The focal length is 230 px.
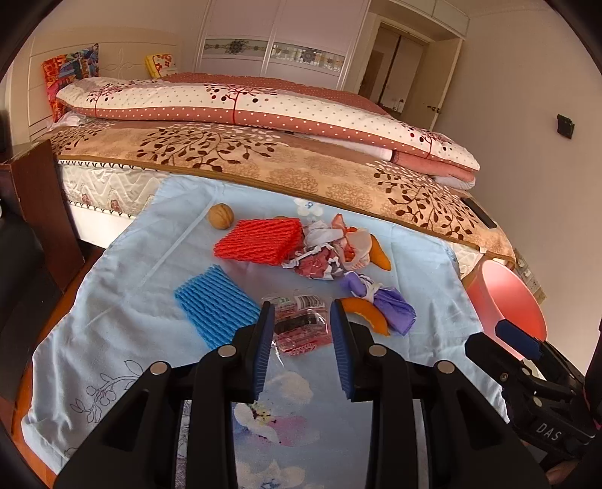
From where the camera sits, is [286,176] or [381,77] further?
[381,77]

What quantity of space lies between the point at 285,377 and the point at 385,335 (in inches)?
4.59

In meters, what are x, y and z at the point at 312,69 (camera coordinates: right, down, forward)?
(0.111, -1.939, 1.966)

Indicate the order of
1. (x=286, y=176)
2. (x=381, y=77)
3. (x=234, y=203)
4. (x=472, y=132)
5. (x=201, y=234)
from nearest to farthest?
(x=201, y=234) < (x=234, y=203) < (x=286, y=176) < (x=472, y=132) < (x=381, y=77)

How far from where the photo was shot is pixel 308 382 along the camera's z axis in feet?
0.581

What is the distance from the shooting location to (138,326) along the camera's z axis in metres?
0.166

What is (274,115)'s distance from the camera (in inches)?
22.94

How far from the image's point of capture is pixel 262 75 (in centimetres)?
203.4

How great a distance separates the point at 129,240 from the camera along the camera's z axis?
0.229m

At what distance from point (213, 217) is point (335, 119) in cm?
49.3

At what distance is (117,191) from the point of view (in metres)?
0.480

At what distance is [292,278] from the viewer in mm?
262

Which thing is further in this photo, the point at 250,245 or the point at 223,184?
the point at 223,184

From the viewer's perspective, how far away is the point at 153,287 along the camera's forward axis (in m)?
0.203

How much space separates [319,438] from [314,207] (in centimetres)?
31.5

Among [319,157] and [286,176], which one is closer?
[286,176]

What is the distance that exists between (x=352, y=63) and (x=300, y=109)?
2.440 m

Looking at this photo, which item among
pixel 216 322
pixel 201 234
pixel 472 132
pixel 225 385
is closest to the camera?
pixel 225 385

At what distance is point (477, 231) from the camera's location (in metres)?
0.519

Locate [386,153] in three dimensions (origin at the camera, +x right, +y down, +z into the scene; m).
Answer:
(0.268, -0.299, 0.656)

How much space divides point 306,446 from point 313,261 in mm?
187

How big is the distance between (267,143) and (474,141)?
203.2 centimetres

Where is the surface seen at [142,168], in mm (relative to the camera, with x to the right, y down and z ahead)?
(-385, -192, 437)
